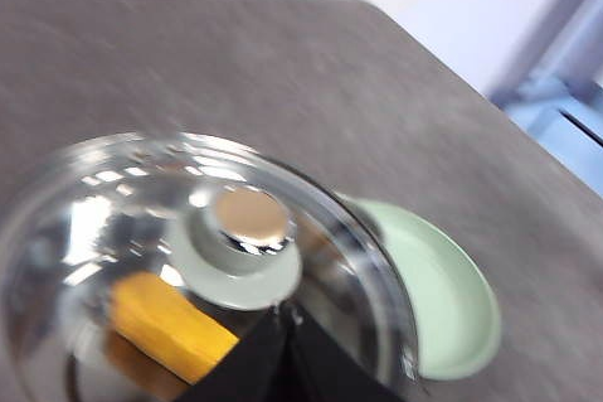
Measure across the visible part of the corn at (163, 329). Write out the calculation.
True size ≈ 4.0 cm
Endpoints: (145, 354), (187, 298)
Size in the image = √((187 − 145)² + (354 − 298)²) = 70 px
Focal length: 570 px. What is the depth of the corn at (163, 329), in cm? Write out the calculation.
Distance from the camera = focal length × true size ÷ size in the image = 570 × 4.0 ÷ 70 = 32.6 cm
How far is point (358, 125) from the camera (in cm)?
74.4
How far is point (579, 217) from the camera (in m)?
0.776
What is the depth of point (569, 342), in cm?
59.3
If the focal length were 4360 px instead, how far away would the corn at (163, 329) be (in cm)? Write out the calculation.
Distance from the camera = focal length × true size ÷ size in the image = 4360 × 4.0 ÷ 70 = 249.1 cm
